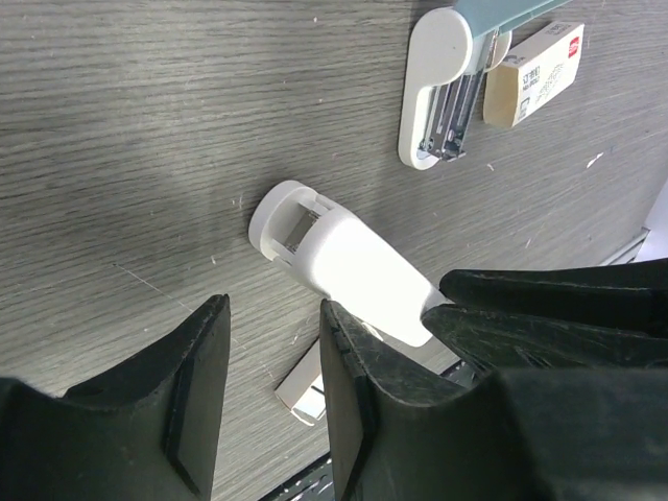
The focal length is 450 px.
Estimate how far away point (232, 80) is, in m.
0.132
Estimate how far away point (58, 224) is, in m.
0.120
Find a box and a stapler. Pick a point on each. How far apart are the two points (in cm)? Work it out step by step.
Box: at (533, 73), depth ≈ 20.4 cm
Stapler: at (460, 39), depth ≈ 15.4 cm
Offset across the image ≈ 5.4 cm
Depth offset = 20.4 - 15.4 = 5.0 cm
Distance = √(offset across the image² + depth offset²) = √(5.4² + 5.0²) = 7.4 cm
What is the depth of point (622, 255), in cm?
57.9
